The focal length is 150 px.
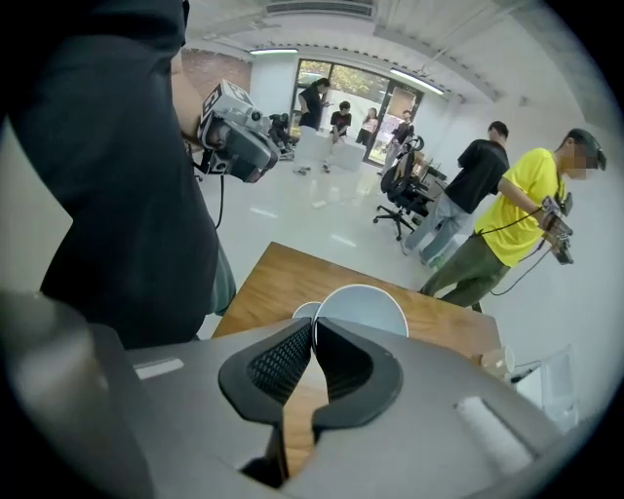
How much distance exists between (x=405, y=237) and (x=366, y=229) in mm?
599

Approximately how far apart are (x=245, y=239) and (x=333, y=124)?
9.710 ft

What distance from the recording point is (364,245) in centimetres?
160.2

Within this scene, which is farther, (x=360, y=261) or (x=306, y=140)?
(x=306, y=140)

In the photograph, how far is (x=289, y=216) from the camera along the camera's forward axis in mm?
1673

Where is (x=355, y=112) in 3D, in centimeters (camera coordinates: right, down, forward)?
(117.5, -376.9, 320.8)

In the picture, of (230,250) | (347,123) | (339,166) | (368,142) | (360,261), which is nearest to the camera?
(230,250)

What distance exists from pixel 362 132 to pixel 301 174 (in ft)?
8.763

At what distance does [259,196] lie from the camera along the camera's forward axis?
1.843 metres

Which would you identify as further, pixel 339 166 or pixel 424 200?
pixel 339 166

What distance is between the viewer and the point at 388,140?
137.30 inches

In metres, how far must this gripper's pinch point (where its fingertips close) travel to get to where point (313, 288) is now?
0.230

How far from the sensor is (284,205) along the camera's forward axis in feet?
5.908

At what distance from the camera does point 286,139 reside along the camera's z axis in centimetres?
352.2

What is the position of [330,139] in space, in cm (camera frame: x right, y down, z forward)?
(34.8, -228.4, 274.9)

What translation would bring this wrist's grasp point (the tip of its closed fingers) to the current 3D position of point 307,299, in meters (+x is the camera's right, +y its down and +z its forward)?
(-0.007, 0.068, 0.205)

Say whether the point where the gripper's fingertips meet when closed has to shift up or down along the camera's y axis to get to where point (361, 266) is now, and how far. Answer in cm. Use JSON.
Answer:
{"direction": "down", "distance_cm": 15.9}

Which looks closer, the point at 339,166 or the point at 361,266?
the point at 361,266

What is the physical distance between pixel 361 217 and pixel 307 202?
76.5 cm

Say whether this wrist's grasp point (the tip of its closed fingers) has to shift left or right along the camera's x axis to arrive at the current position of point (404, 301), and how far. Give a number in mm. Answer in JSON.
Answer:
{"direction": "right", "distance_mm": 255}

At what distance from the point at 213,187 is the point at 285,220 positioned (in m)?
1.288

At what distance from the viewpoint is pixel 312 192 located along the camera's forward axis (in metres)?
2.130

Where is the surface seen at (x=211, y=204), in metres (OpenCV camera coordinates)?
(-1.299, -0.520, 1.587)

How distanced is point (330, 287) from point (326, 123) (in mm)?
4727

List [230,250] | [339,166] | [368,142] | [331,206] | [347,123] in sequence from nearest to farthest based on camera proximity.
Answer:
[230,250] < [331,206] < [347,123] < [339,166] < [368,142]

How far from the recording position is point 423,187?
1.602m

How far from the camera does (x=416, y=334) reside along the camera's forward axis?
290 mm
